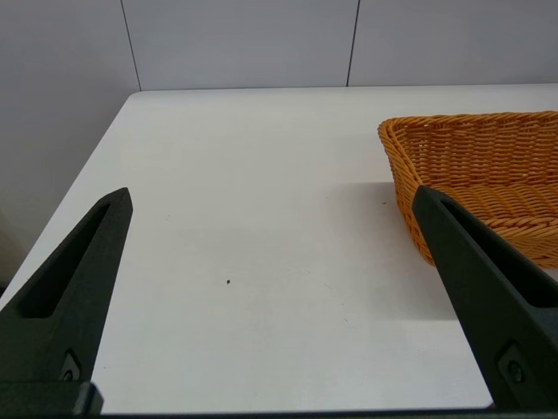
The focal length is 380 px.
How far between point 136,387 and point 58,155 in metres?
0.65

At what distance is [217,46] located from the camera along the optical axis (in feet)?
2.11

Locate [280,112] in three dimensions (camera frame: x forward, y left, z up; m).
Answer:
(0.632, -0.001, 0.163)

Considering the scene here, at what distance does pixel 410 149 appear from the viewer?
17.39 inches

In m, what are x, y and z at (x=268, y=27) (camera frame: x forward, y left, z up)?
(0.631, 0.019, 0.306)

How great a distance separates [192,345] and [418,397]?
0.18 meters

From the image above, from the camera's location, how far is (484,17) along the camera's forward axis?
667mm

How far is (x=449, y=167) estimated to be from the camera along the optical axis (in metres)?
0.46

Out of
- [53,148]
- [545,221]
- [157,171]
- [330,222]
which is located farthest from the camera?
[53,148]

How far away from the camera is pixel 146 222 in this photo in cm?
41.9

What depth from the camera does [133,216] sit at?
0.42 meters

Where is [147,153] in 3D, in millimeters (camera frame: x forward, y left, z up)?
(523, 189, 80)

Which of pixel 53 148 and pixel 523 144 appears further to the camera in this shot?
pixel 53 148

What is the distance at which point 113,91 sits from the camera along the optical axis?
0.68 meters

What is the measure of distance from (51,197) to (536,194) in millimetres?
918

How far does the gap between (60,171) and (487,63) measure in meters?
0.89

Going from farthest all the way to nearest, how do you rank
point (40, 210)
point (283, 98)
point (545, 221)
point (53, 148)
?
point (40, 210) > point (53, 148) > point (283, 98) > point (545, 221)

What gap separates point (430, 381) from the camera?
0.980 feet

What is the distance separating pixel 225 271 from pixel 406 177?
0.20 m

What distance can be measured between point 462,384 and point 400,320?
0.216ft

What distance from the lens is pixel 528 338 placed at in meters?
0.07

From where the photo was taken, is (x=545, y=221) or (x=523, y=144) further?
(x=523, y=144)

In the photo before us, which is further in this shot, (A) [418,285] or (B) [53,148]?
(B) [53,148]
